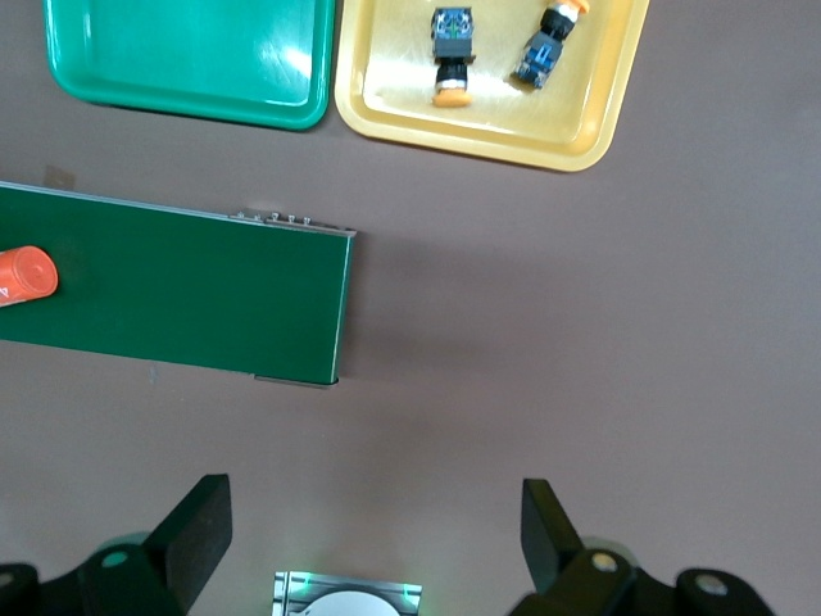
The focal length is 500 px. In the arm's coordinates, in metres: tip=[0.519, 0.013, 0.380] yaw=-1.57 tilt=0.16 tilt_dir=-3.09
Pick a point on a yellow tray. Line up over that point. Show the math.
Yellow tray: at (557, 127)
Going straight down, the gripper lands at: (396, 269)
Offset right in the picture ≈ 0.161 m
Offset up in the picture ≈ 0.143 m
Picture right, in the arm's axes = (cos(yaw), sin(yaw)) = (cos(-1.57), sin(-1.57)) = (0.001, -1.000)
Picture up, in the arm's axes = (-sin(yaw), cos(yaw)) = (1.000, 0.001)
Move = offset right × picture right + offset up × picture up = 0.161 × (0.001, -1.000) + 0.143 × (1.000, 0.001) = (0.143, -0.161) m
Target = tip + move = (0.519, 0.013) + (0.143, -0.161) = (0.662, -0.148) m
Distance to move = √(0.143² + (-0.161)²) = 0.215 m
Lined up to begin with (within 0.02 m)? 0.215 ≥ 0.02, so no
